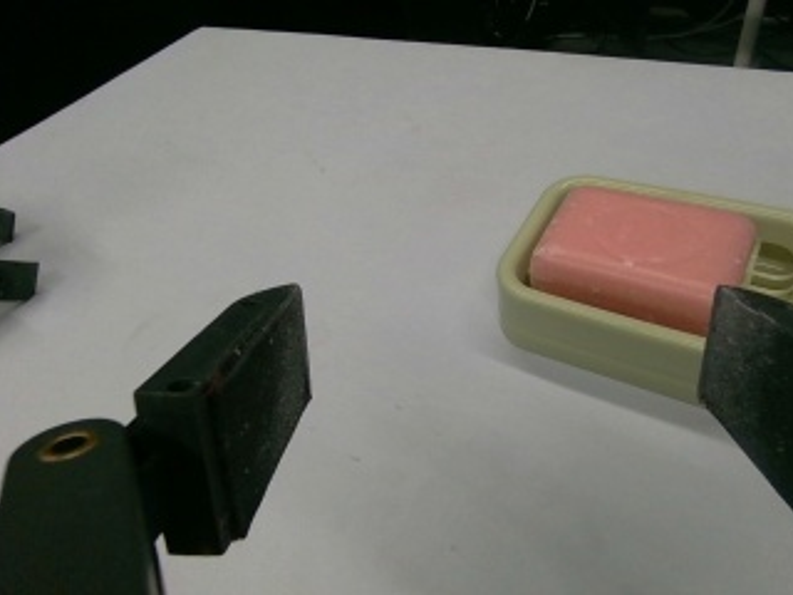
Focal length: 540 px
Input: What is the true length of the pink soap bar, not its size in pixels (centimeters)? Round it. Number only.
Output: 7
